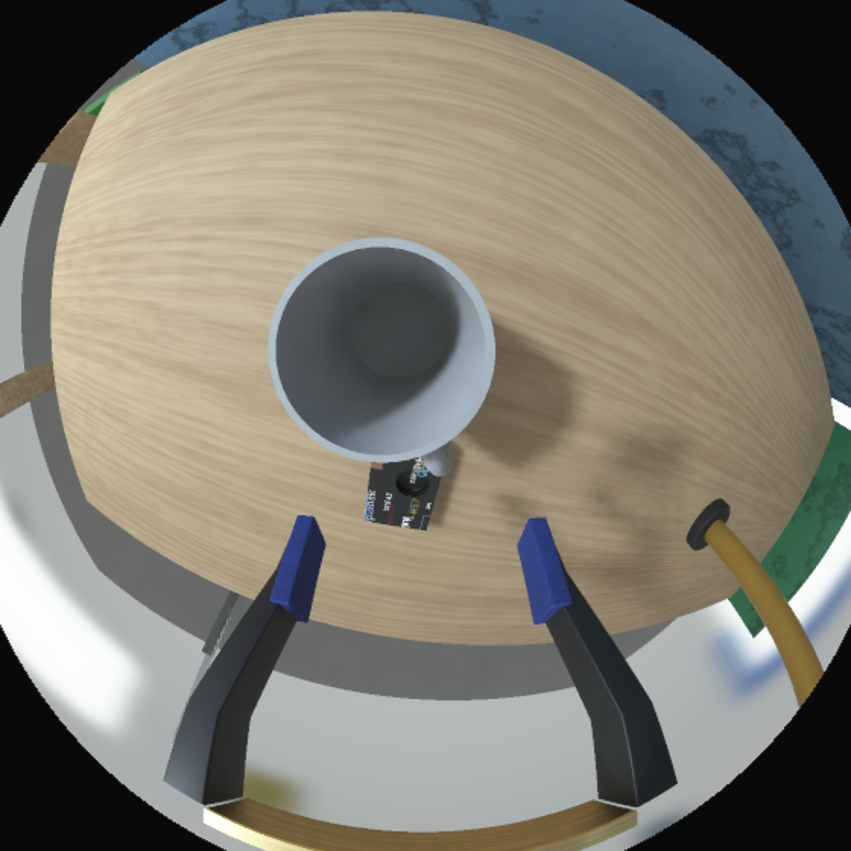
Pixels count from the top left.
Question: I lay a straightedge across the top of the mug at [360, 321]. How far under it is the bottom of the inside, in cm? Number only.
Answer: 10

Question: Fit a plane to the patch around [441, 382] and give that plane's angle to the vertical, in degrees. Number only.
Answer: 2

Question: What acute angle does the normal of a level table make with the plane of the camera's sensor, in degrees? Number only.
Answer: 67

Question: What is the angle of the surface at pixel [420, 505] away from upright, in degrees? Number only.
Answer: 89

